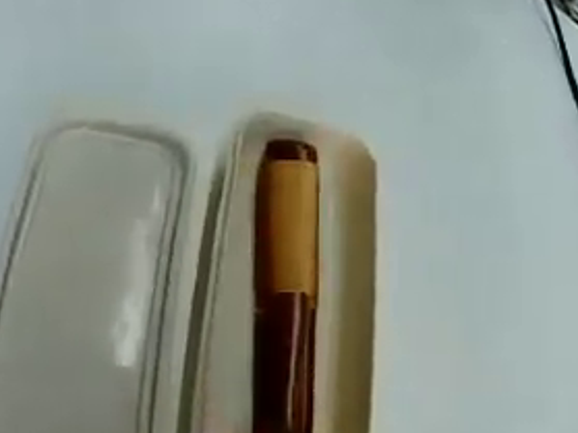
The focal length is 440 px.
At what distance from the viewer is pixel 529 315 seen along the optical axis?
0.195 metres

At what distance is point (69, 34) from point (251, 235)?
11.7 cm

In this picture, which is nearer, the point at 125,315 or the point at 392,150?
the point at 125,315

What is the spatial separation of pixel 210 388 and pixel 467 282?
0.412 ft

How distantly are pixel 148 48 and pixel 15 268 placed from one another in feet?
0.344

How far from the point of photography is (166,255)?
13.7 cm

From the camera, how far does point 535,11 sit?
393 mm

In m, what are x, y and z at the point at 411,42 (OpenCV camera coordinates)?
(0.074, -0.107, 0.245)

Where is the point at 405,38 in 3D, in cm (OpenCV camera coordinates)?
(7.0, -10.9, 24.4)

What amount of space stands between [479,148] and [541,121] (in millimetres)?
99

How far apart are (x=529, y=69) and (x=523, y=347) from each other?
0.238 metres

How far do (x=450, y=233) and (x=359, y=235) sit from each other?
0.070 meters

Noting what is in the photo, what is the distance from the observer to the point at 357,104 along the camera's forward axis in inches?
7.93

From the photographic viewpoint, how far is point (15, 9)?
15.3cm

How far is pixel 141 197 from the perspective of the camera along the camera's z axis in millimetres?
141

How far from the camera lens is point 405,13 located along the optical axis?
25.9cm

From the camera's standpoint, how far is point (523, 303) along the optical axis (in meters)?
0.196

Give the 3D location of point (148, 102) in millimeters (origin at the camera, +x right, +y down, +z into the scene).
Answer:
(-54, -44, 158)

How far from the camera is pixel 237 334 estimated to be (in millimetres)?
127

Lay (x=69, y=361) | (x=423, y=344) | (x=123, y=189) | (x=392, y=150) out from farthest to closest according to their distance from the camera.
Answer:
(x=392, y=150) > (x=423, y=344) > (x=123, y=189) > (x=69, y=361)

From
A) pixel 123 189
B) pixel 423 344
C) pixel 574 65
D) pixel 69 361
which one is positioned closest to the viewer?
pixel 69 361

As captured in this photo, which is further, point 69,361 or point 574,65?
point 574,65
